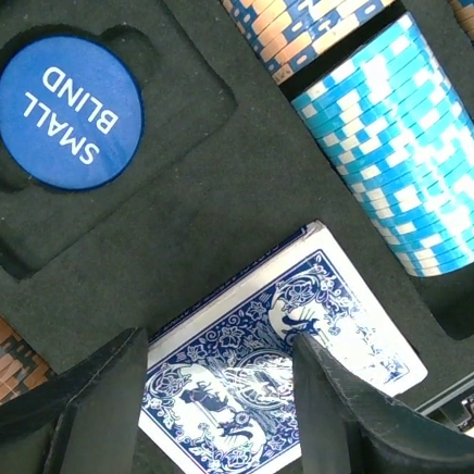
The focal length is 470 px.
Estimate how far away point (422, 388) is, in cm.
16.7
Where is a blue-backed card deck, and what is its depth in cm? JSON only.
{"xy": [219, 421], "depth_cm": 16.0}
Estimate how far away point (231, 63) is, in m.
0.134
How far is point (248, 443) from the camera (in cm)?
16.3
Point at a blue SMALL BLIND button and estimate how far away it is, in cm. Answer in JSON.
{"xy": [69, 111], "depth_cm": 15.3}
